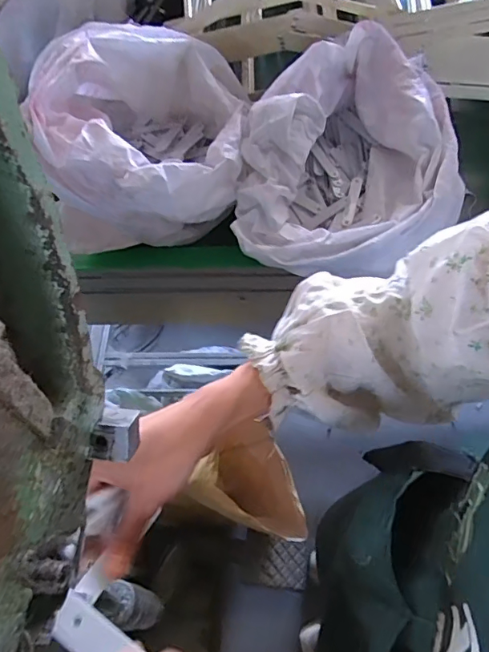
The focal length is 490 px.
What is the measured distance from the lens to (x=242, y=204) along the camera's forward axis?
2.225 feet

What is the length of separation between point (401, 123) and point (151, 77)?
1.233 feet

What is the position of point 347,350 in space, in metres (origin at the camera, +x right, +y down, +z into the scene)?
(0.074, 0.018, 0.352)

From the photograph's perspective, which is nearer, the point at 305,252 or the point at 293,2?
the point at 305,252

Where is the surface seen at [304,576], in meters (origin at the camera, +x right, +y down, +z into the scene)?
(0.142, 0.596, 1.170)

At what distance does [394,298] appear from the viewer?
1.207ft

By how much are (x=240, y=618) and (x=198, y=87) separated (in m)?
1.125

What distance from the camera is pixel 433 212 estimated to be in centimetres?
64.2

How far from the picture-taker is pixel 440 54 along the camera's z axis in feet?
2.698

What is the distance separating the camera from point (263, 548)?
117.6 cm

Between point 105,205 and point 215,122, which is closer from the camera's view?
point 105,205

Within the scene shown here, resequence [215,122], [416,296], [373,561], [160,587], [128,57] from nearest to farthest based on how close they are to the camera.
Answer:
[416,296]
[373,561]
[128,57]
[215,122]
[160,587]

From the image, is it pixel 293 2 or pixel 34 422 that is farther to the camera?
pixel 293 2

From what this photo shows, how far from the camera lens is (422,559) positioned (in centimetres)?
42.4

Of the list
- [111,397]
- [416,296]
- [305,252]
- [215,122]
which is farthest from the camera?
[111,397]

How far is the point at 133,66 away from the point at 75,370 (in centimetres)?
64.5

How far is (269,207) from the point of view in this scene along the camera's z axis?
0.644m

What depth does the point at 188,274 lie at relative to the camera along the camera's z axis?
76.0 cm

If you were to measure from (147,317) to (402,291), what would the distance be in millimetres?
634

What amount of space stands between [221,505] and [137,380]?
60.3 cm

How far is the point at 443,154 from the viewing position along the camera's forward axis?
0.670 metres

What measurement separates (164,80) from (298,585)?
43.20 inches

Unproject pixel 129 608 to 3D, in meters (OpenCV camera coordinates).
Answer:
(-0.091, 0.224, 0.390)
